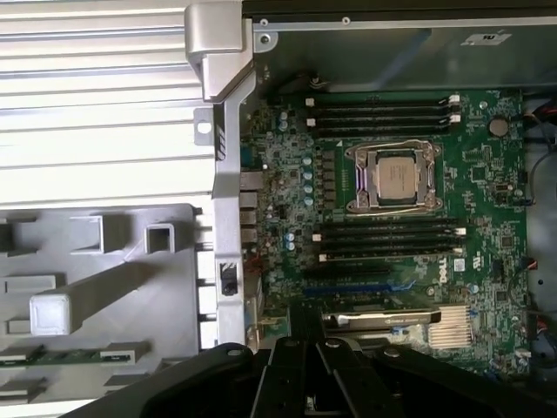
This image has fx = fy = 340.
Query: Distance of pixel [225, 88] from the lens, in centimeters? A rough figure will do.
Result: ~21 cm
Query: Estimate depth: pixel [509, 254]. In centimeters, please. A rough figure will do.
Result: ~36 cm
Query: Depth of pixel [34, 144] from the viewer, in centimeters? A rough figure will do.
Result: ~37 cm
Query: What depth does the camera see pixel [293, 97] at, in centimeters? A rough figure will do.
Result: ~36 cm
Query: What distance is pixel [176, 109] from the camera at, in centimeters? A rough figure will do.
Result: ~37 cm
Query: If I'm looking through this camera, how far away is pixel [171, 397], in centimeters? A rough figure will do.
Result: ~8 cm
Query: How far from the camera would you say pixel [517, 81] is, in centimeters? A rough figure will do.
Result: ~34 cm
Query: Please compute the straight-line distance between pixel [293, 97] and pixel [171, 397]. In centimeters, please. A rough figure will do.
Result: ~32 cm
